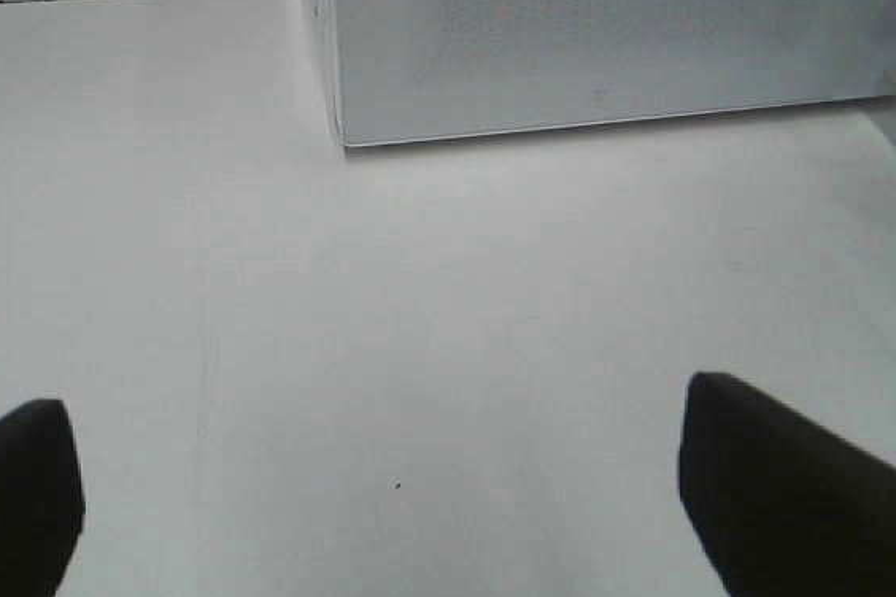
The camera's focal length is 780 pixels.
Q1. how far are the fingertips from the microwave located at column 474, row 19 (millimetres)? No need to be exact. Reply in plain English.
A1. Distance from the fingertips to the microwave located at column 474, row 19: 388 millimeters.

